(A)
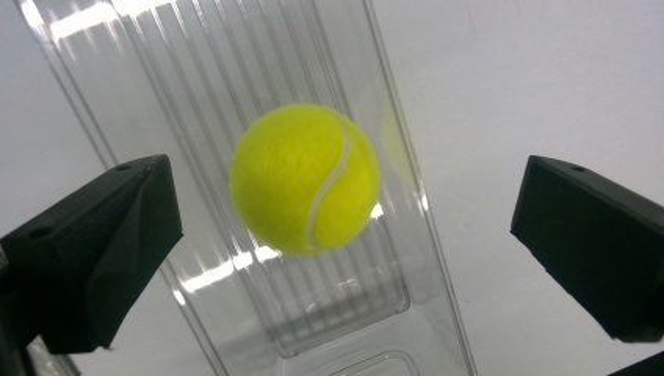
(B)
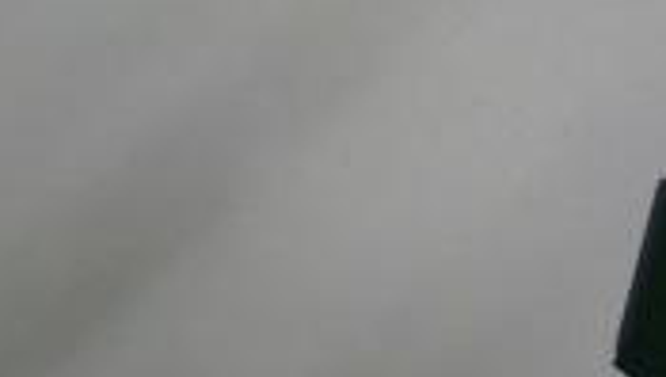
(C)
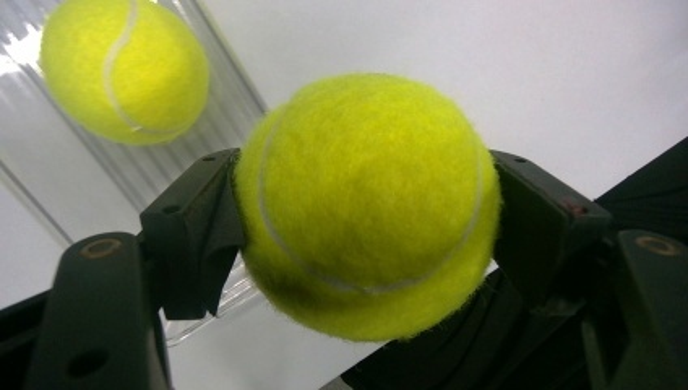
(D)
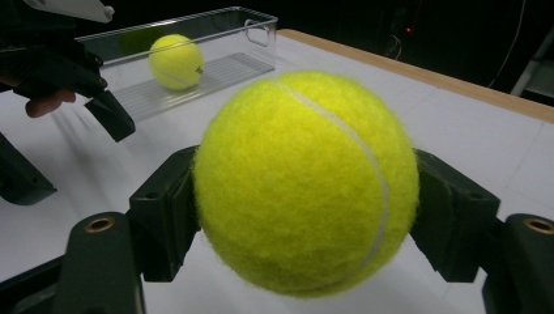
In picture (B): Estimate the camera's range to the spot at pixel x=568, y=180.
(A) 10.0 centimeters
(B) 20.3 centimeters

B

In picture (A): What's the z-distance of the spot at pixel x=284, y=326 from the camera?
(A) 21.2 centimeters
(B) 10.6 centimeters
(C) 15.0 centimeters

A

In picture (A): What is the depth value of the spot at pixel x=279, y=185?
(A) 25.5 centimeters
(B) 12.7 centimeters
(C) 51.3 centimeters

B

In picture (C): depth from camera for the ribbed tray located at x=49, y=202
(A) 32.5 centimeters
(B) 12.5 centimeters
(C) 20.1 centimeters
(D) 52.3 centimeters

C

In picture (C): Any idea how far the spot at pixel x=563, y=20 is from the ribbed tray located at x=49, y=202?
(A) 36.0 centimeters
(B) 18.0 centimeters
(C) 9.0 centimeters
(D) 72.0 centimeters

A

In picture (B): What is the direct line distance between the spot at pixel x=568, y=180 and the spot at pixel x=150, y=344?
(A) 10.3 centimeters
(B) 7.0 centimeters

A

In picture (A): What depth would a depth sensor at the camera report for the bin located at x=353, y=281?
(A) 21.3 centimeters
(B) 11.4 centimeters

A

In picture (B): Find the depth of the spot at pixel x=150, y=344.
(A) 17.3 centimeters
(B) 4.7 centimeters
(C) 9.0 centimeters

A

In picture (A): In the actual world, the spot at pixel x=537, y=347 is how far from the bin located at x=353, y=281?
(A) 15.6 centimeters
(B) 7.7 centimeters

A

